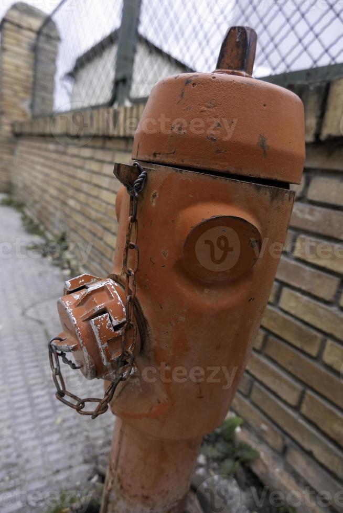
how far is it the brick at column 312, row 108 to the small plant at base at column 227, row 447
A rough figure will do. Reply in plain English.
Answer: It comes to 727 millimetres.
